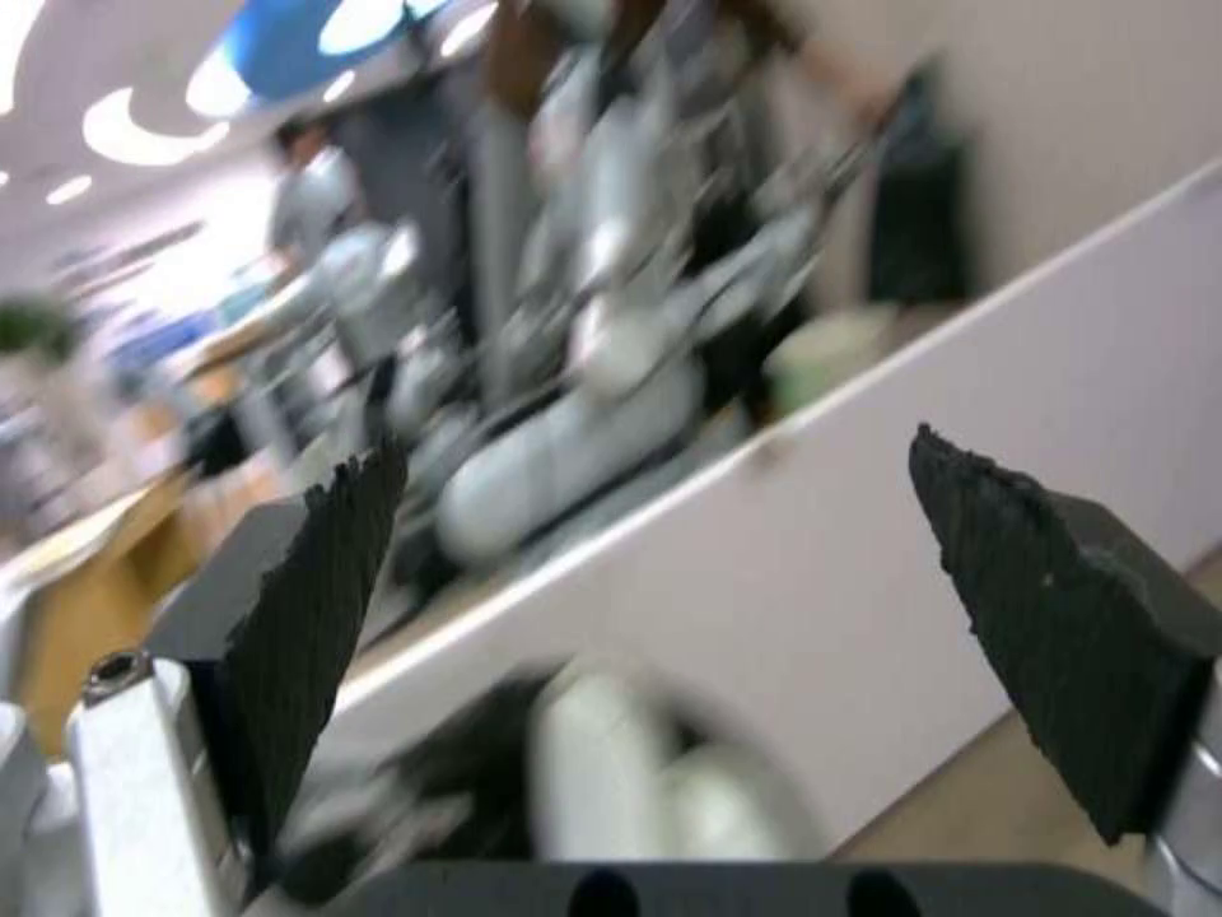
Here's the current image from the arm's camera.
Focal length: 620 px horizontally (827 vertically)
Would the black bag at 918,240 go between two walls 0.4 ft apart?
No.
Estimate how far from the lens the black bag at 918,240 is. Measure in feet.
4.4 ft.
